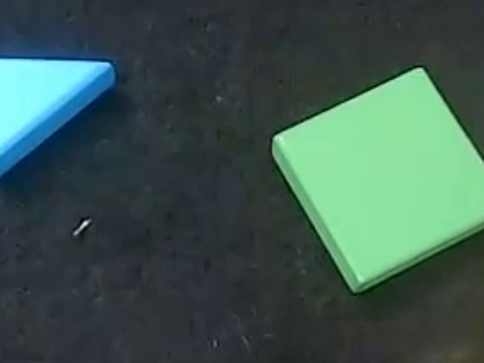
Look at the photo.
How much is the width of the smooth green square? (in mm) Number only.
35
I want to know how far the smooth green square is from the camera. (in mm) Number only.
159
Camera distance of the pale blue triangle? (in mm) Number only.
163
